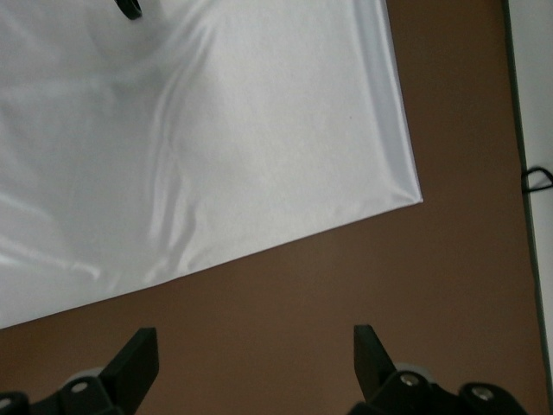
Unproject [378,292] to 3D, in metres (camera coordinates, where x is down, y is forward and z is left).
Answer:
(0.136, 0.540, -0.162)

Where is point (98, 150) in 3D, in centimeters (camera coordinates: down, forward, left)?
(-7.9, 44.8, 24.3)

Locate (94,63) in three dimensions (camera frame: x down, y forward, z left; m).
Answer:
(-0.186, 0.425, 0.236)

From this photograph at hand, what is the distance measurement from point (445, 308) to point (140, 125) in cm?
55.5

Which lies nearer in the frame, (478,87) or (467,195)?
(478,87)

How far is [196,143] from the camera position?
1.509ft

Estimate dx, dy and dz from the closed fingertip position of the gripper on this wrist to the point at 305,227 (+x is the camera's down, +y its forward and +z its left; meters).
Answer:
(-0.031, 0.338, -0.051)

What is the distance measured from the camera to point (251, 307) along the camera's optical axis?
522 mm

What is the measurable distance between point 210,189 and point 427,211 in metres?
0.332

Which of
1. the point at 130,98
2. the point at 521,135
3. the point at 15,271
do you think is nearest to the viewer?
the point at 130,98

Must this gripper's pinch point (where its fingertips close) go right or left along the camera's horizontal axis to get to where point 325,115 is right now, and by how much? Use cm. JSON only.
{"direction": "right", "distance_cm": 7.6}

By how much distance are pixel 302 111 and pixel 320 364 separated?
1.336 feet

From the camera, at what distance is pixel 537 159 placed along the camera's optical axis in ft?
1.674

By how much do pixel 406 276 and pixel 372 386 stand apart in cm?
45.6

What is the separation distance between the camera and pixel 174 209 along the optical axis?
18.73 inches

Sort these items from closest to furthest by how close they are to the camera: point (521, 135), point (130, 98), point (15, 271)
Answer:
point (130, 98) → point (15, 271) → point (521, 135)

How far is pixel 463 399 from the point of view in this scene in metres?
0.095

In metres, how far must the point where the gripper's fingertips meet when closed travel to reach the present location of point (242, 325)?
0.386

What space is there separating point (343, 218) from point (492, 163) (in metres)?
0.248

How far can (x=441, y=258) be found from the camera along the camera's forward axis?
0.539m

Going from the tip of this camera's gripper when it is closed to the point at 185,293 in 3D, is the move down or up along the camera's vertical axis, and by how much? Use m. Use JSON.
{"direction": "down", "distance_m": 0.068}

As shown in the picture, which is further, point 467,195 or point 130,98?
point 467,195

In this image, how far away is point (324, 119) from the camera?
0.471 m

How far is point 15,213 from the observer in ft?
1.487

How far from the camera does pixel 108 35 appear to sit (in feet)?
1.377

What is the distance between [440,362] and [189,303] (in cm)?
44.4
